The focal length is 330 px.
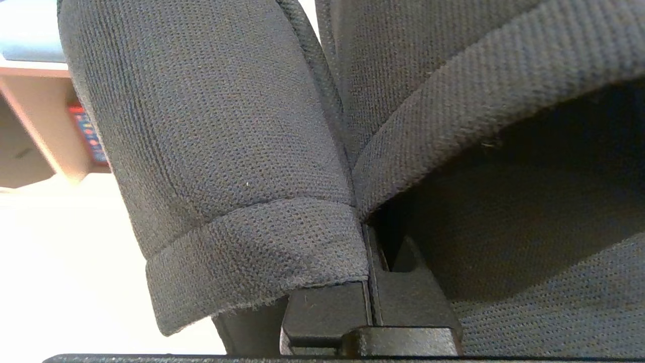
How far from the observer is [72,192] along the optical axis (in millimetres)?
886

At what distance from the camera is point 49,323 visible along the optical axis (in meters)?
0.713

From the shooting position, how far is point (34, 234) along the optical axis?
86.1 centimetres

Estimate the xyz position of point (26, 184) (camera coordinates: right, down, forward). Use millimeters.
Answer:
(-812, 6, 890)

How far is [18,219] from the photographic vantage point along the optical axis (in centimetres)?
89.0

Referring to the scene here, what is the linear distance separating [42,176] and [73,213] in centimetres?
13.8

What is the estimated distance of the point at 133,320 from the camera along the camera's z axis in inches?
28.75

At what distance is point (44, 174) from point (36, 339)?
45.7 centimetres

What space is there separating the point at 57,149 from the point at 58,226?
0.720 ft

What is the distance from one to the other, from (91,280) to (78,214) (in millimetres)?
231

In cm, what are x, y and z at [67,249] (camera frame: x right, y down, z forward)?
(-65.9, 17.5, 83.7)

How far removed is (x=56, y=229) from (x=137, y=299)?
1.124 ft

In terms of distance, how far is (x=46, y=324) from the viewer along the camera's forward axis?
71.2 centimetres

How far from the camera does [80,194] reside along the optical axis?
891 mm

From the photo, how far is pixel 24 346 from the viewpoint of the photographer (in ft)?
2.226

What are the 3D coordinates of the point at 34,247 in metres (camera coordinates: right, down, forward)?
(-0.741, 0.169, 0.834)

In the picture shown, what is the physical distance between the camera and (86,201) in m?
0.908
